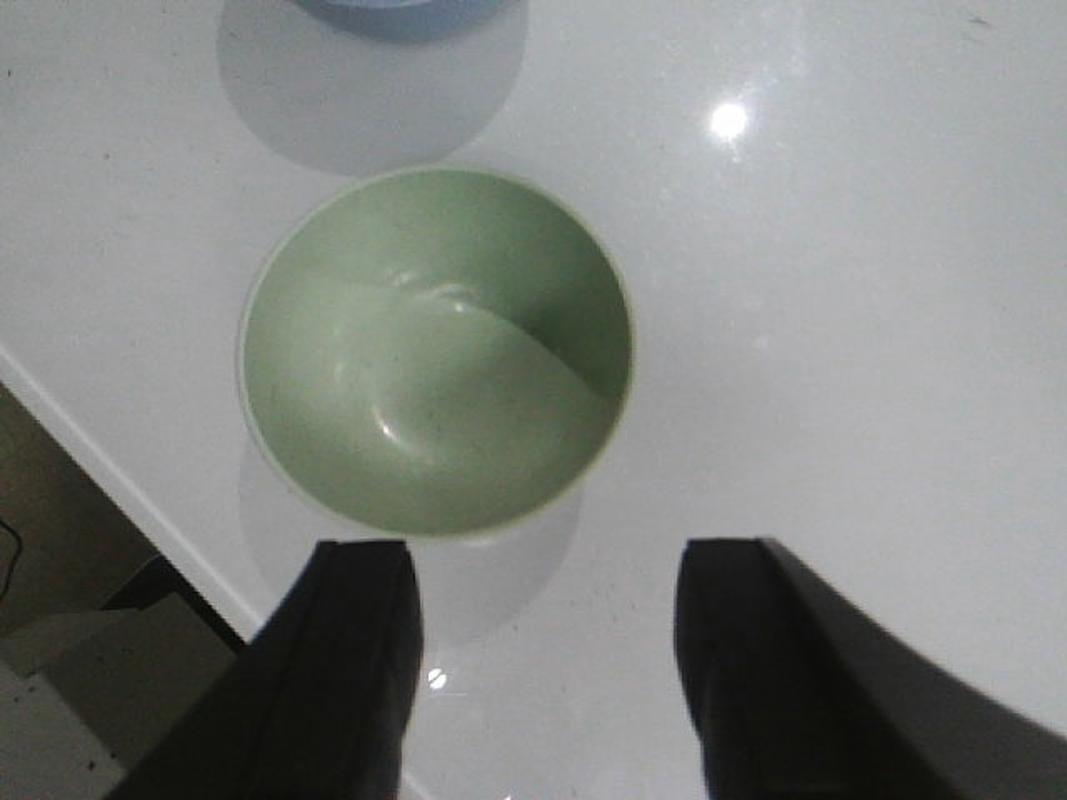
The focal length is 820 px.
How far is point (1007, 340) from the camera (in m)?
0.329
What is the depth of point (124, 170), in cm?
35.2
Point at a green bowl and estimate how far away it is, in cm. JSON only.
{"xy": [435, 334], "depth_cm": 33.3}
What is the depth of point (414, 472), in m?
0.316
